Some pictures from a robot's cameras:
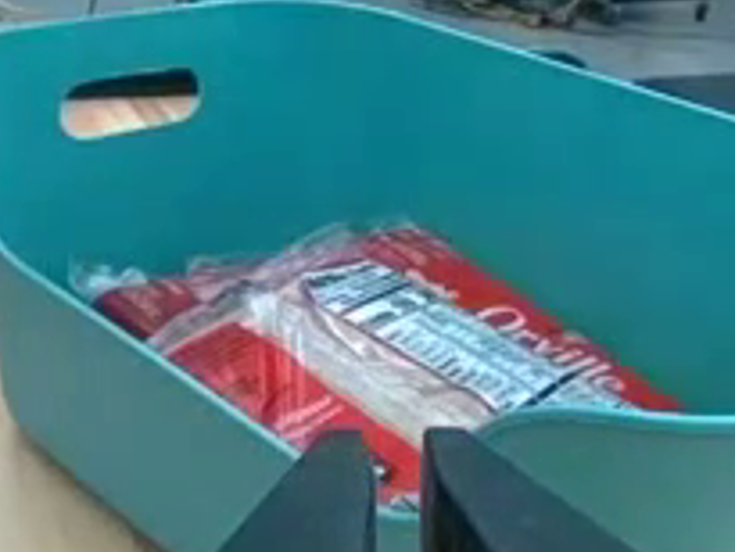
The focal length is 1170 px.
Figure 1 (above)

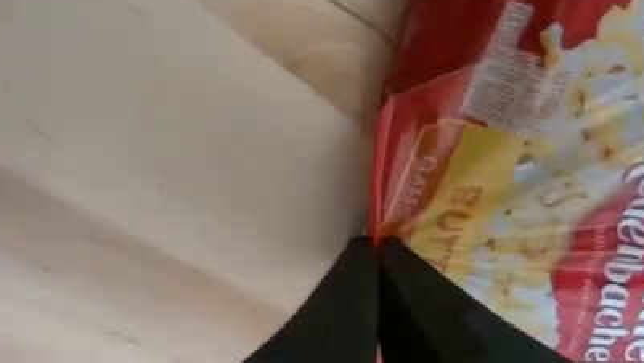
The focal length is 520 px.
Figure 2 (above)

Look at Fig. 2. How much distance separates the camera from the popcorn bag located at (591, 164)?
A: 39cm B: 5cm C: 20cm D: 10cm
D
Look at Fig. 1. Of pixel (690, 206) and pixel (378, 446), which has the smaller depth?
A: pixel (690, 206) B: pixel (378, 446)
B
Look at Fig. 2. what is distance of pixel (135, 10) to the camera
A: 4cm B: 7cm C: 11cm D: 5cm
B
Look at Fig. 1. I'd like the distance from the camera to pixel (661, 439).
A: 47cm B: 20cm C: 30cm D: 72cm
B
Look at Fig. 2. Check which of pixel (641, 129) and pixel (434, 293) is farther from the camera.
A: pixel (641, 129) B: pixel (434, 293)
A
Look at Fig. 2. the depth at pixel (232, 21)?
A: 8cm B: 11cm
A
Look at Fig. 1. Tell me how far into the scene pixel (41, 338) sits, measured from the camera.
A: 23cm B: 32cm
B
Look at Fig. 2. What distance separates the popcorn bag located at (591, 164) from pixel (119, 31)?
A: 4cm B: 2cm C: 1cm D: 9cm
D
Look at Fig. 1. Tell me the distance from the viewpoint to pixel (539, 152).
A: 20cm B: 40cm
B
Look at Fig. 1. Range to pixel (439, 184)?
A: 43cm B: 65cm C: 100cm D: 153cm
A
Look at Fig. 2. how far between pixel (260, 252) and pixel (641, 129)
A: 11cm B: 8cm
B
